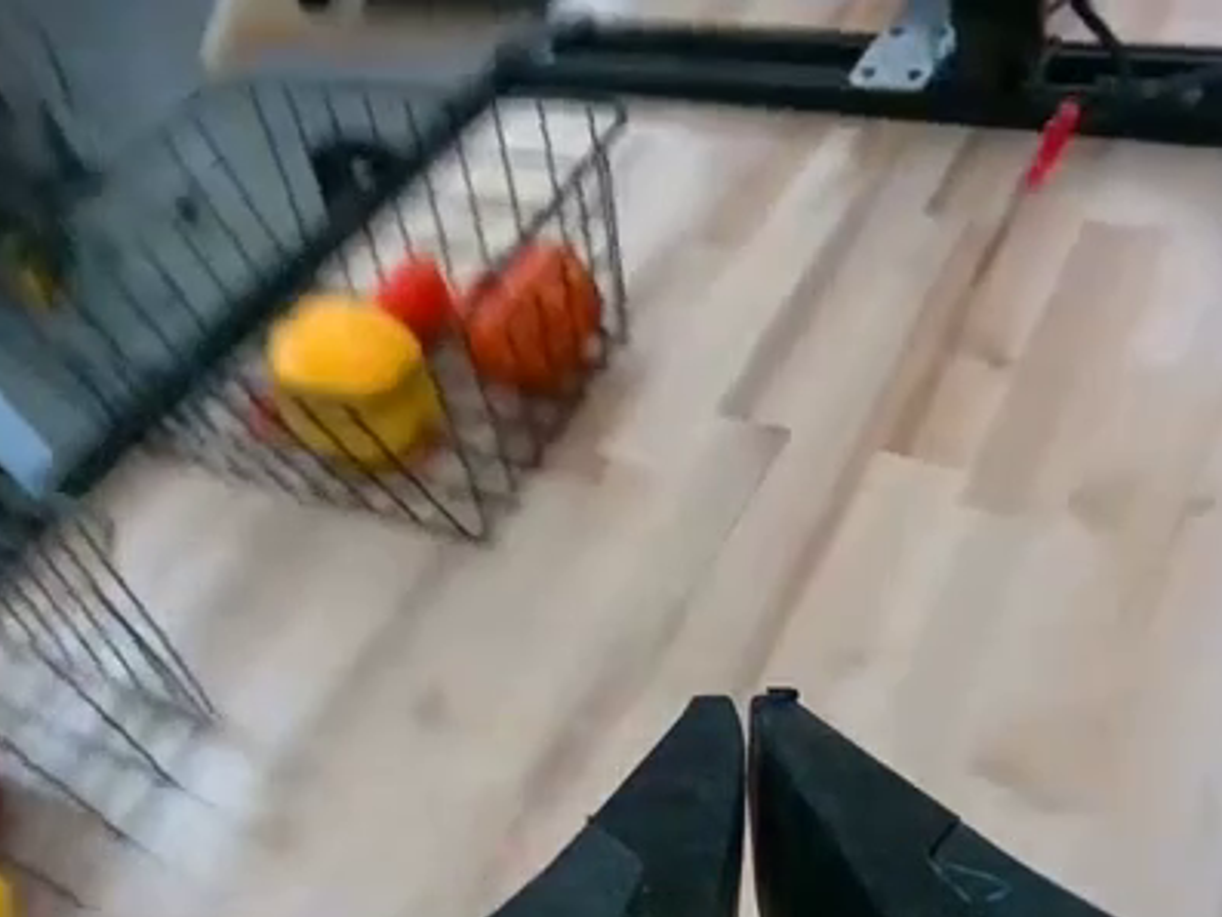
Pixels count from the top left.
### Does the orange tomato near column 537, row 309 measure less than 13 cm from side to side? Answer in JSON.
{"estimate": true}

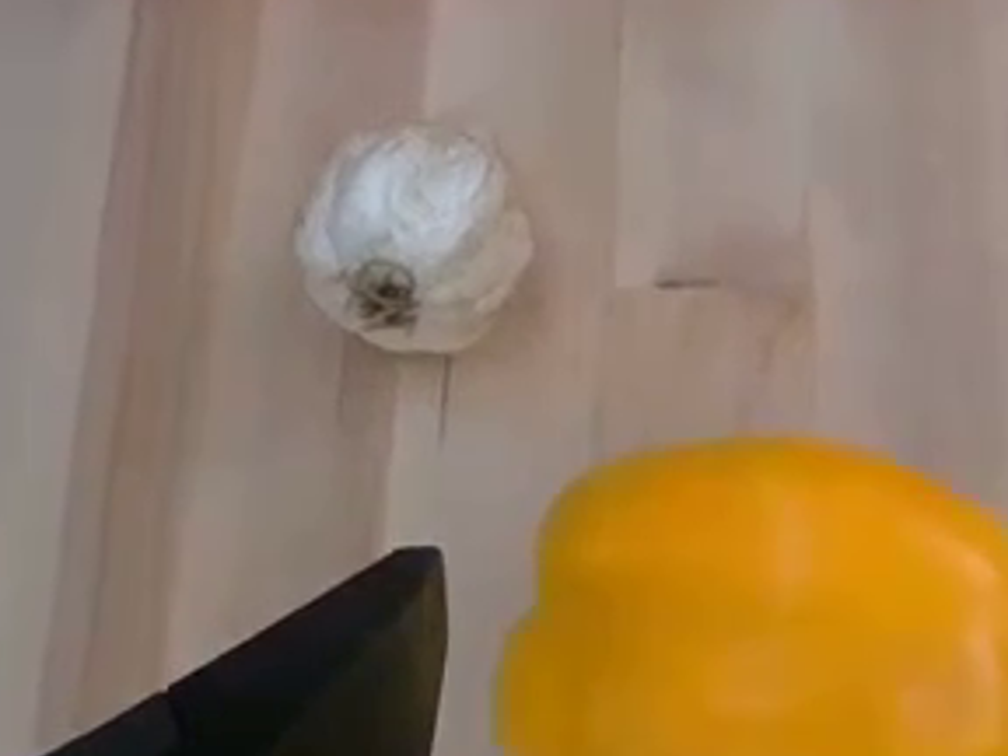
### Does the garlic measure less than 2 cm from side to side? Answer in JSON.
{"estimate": false}

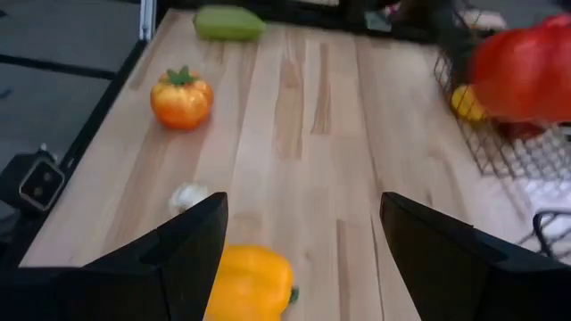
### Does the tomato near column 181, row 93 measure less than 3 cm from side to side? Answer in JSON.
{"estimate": false}

